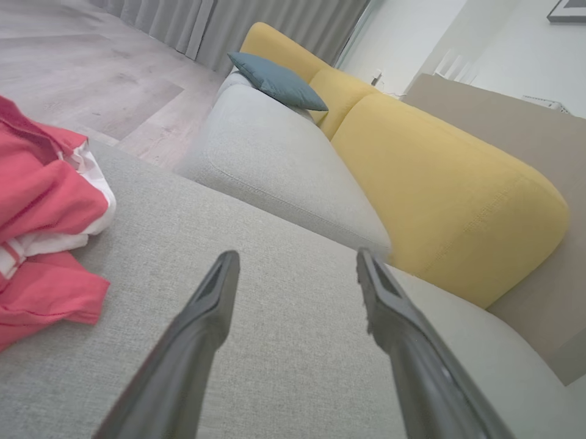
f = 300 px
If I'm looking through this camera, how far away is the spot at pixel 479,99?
Its depth is about 126.9 centimeters.

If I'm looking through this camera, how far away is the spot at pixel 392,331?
Its depth is about 7.6 centimeters.

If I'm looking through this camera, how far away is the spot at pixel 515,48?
Its depth is about 155.9 centimeters.

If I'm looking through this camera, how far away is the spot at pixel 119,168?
Its depth is about 37.6 centimeters.

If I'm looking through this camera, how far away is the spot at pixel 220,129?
Its depth is about 78.4 centimeters.

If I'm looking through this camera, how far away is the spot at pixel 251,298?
Its depth is about 29.1 centimeters.

